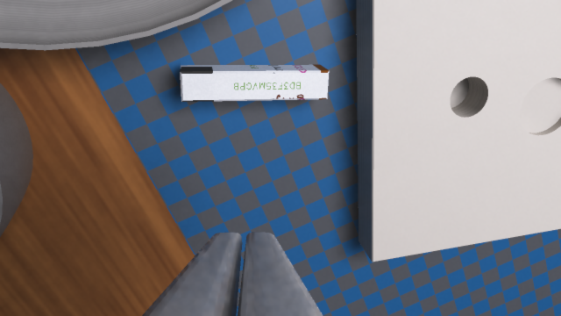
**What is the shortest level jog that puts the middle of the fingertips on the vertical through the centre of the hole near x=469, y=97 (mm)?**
113

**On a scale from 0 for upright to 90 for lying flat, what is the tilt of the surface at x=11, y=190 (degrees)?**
1

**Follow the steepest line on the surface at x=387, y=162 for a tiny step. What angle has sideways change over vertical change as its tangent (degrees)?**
90

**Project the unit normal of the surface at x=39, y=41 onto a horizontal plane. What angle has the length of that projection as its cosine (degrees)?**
12

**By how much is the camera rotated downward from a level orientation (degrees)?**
66

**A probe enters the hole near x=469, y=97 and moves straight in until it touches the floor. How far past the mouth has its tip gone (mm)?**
16

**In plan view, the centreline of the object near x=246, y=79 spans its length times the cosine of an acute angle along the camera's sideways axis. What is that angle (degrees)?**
2

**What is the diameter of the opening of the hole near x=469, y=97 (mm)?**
19

